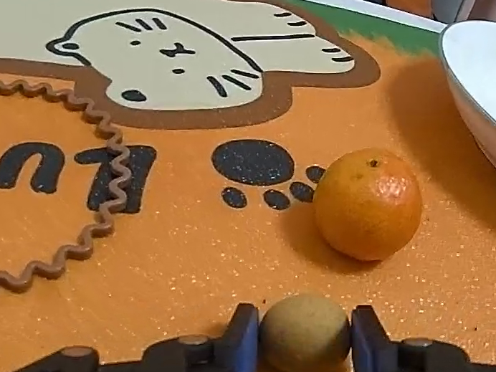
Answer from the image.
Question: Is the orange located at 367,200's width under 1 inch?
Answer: no

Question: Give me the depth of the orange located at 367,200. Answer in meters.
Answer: 0.19

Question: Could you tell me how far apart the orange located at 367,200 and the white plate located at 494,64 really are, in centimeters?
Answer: 20

